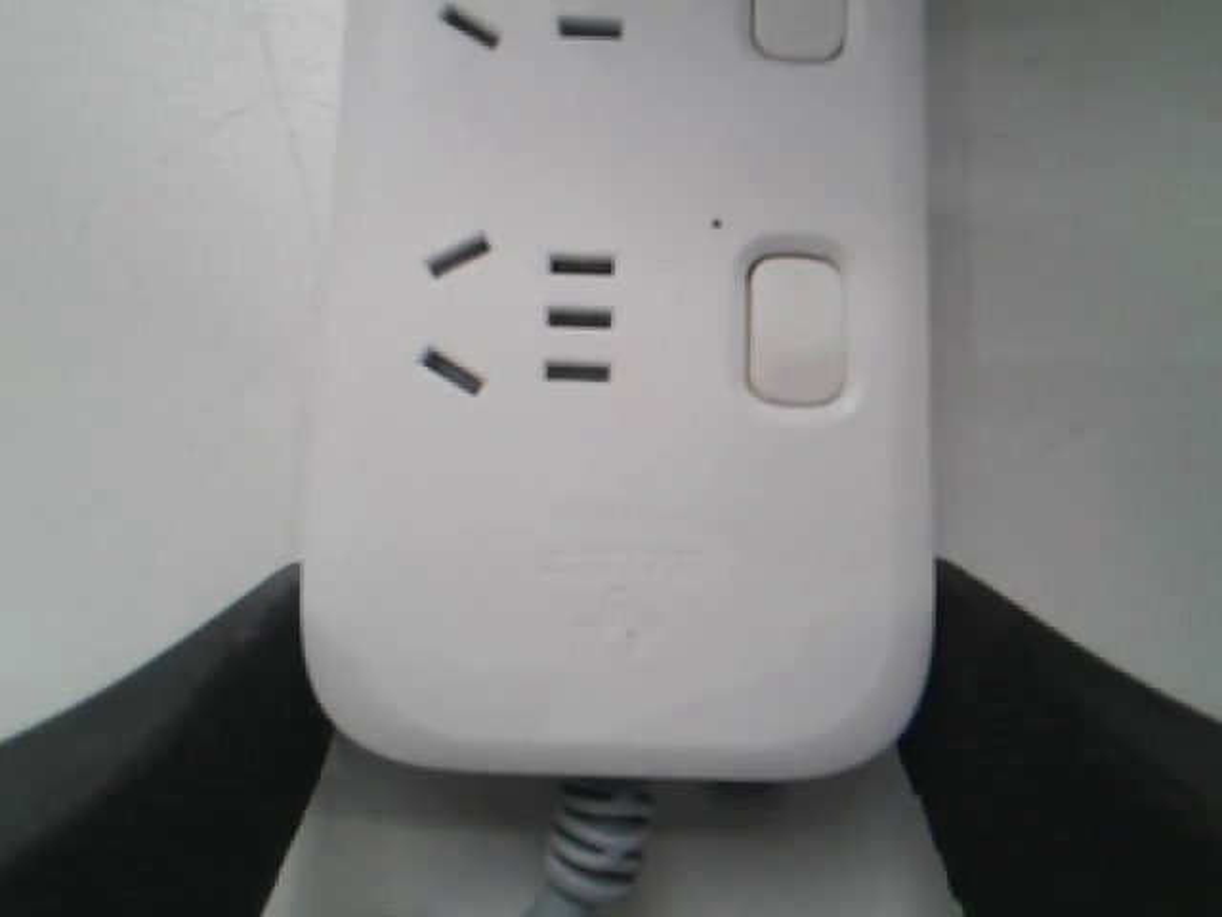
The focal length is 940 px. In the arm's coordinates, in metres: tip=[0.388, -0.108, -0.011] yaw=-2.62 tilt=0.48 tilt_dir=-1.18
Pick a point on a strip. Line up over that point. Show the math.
Strip: pixel (621, 478)
Spot straight below the gripper: (620, 666)
Offset right in the picture ≈ -0.002 m
Offset up in the picture ≈ 0.023 m
Picture right, in the arm's axes = (cos(yaw), sin(yaw)) = (cos(-2.62), sin(-2.62)) = (-0.867, -0.498)
Picture up, in the arm's axes = (-sin(yaw), cos(yaw)) = (0.498, -0.867)
Move = offset right × picture right + offset up × picture up = -0.002 × (-0.867, -0.498) + 0.023 × (0.498, -0.867) = (0.013, -0.019) m
Goal = tip + move = (0.388, -0.108) + (0.013, -0.019) = (0.401, -0.127) m
Distance to move = √(0.013² + (-0.019)²) = 0.023 m
Lined up before moving (within 0.02 m)? 0.023 ≥ 0.02, so no
